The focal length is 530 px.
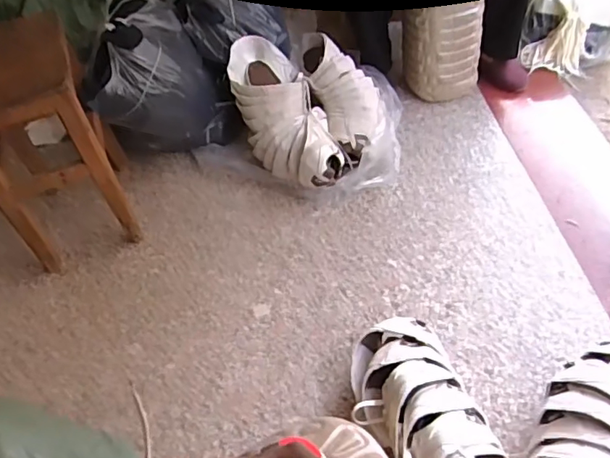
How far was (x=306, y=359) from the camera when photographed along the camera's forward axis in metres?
0.960

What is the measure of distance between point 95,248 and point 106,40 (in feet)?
1.494

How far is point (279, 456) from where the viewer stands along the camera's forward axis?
1.206 feet

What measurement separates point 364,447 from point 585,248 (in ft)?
2.464

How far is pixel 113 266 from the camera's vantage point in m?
1.159

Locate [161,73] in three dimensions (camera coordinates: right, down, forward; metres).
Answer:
(-0.321, -0.346, 1.181)

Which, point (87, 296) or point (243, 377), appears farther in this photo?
point (87, 296)

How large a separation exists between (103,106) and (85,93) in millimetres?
46

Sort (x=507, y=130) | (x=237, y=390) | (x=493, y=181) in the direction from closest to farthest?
(x=237, y=390) → (x=493, y=181) → (x=507, y=130)

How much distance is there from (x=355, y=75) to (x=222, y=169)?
0.404 meters

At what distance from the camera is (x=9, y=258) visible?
1.221m

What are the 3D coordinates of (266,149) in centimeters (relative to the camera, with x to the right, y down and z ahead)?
(-9.1, -18.5, 123.7)

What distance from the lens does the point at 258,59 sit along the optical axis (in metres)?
1.307

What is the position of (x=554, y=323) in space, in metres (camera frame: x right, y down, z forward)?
(0.455, 0.172, 0.965)

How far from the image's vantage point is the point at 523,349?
0.941m

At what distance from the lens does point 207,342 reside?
1.008 m

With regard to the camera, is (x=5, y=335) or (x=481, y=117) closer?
(x=5, y=335)

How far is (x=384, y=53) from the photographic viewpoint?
4.928ft

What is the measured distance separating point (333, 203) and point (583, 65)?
35.76 inches

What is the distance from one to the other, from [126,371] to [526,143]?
1.064 m

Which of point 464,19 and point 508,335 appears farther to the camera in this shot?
point 464,19

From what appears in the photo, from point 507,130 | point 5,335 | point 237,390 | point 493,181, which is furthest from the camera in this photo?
point 507,130

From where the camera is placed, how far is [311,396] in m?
0.910
